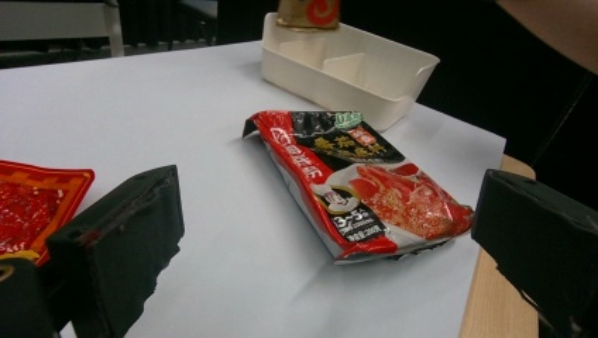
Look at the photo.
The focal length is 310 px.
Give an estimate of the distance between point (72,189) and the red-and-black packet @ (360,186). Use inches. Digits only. 7.8
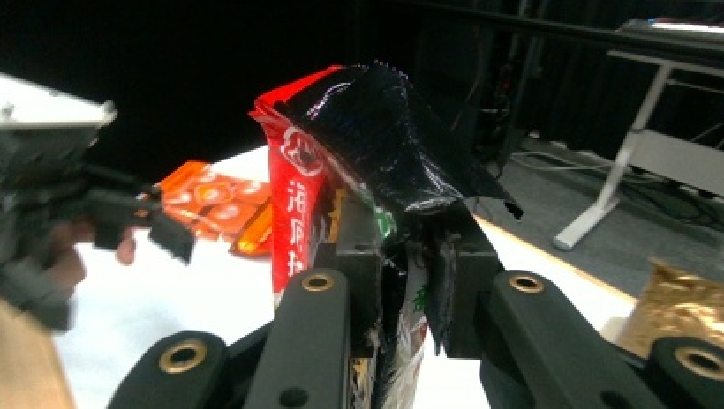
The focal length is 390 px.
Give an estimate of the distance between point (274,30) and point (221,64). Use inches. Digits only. 9.4
